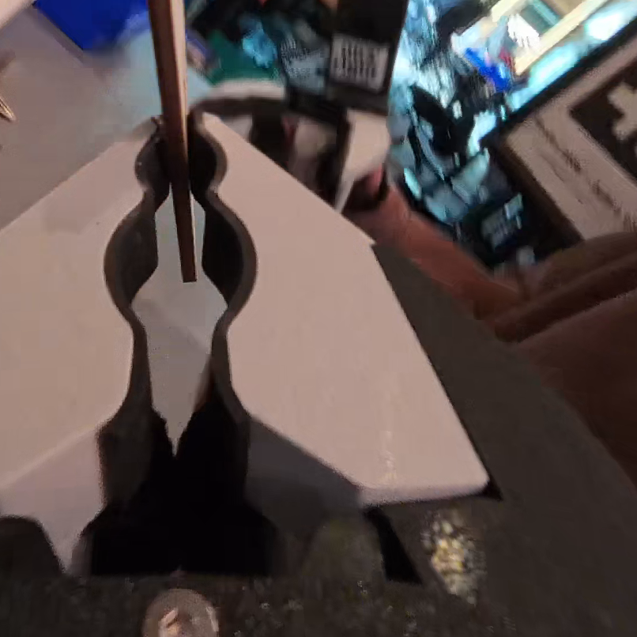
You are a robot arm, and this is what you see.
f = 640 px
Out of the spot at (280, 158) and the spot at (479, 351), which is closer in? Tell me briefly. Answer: Should be the spot at (479, 351).
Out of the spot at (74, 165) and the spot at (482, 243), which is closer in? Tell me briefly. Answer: Should be the spot at (74, 165).
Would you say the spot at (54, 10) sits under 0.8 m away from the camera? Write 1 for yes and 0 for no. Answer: 1
